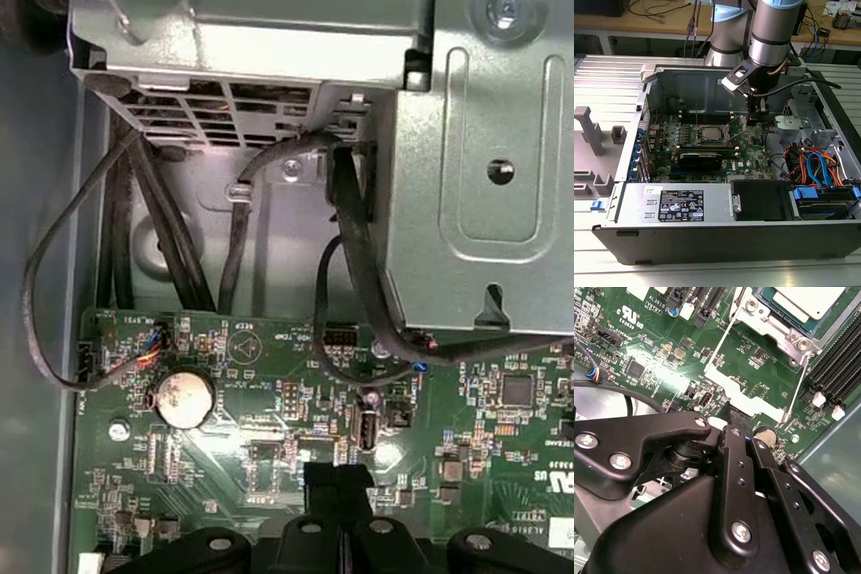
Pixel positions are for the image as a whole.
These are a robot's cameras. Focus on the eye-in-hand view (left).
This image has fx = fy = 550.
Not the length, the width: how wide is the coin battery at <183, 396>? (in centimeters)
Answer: I'd put it at 2.2 centimeters.
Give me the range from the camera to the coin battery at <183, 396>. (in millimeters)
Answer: Somewhere near 194 millimeters.
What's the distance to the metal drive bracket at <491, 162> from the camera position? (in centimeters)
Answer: Its depth is about 12.2 centimeters.
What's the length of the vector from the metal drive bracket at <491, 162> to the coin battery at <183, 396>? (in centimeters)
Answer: Roughly 13.1 centimeters.
